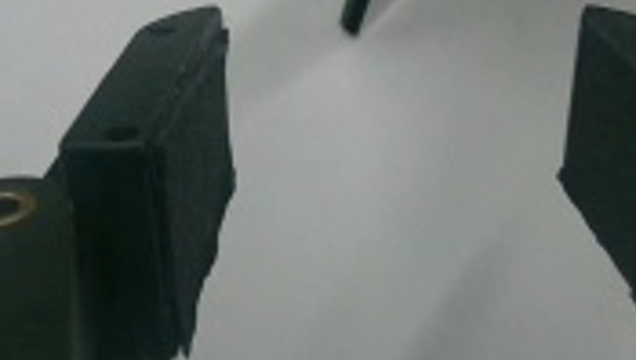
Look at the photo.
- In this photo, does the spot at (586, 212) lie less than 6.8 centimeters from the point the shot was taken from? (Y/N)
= N
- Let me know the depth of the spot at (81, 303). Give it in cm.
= 7.1
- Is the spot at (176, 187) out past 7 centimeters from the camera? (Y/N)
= Y
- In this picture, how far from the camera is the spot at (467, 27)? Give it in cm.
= 19.4
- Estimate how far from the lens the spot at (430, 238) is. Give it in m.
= 0.165
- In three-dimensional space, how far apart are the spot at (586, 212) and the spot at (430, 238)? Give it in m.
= 0.062
